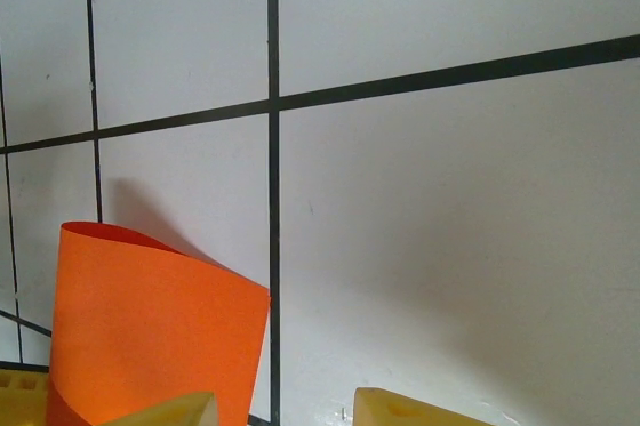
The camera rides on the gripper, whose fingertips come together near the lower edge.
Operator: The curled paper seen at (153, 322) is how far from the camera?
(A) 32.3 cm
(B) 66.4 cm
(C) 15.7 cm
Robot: C
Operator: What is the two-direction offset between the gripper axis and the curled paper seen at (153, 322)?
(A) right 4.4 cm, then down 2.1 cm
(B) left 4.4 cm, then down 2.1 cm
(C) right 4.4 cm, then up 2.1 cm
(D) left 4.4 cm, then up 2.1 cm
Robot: B
